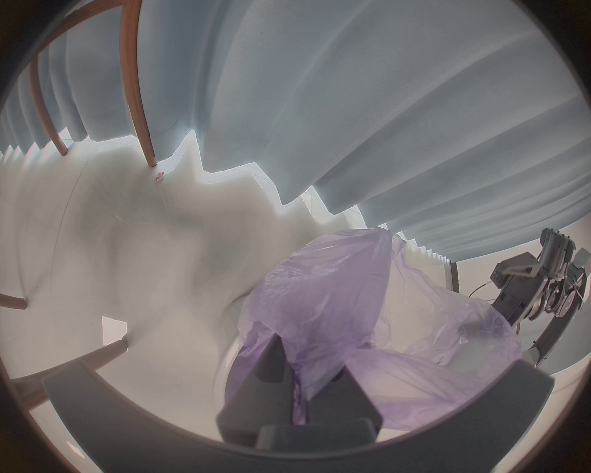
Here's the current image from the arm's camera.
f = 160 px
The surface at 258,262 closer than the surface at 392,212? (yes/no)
Yes
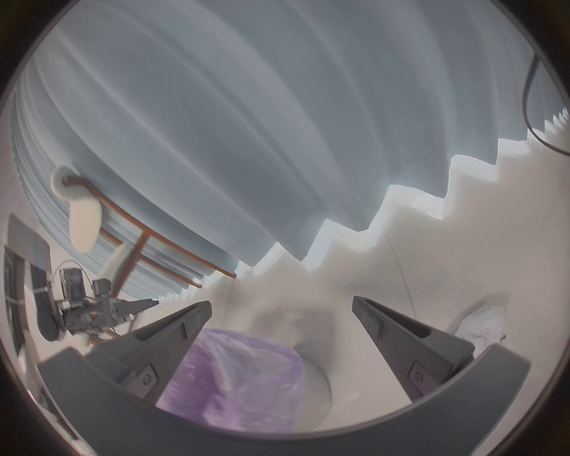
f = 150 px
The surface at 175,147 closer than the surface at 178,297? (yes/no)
Yes
